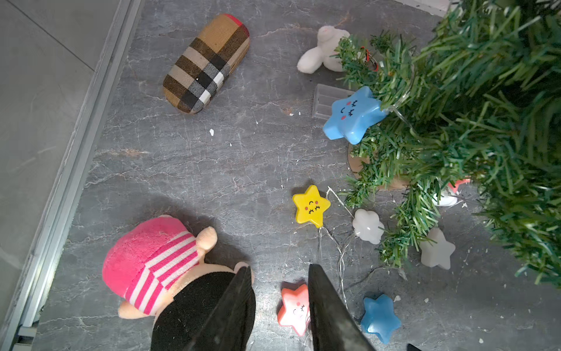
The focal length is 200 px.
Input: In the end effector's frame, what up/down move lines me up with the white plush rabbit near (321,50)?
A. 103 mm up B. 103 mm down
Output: A. 103 mm up
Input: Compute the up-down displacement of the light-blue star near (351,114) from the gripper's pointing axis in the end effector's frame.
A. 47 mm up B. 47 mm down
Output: A. 47 mm up
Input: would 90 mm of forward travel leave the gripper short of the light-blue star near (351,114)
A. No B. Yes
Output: B. Yes
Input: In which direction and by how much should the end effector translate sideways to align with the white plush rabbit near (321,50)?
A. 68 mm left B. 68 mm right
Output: B. 68 mm right
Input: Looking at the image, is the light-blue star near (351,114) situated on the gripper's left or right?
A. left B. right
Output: B. right
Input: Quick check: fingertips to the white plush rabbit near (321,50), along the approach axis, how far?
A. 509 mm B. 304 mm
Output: B. 304 mm
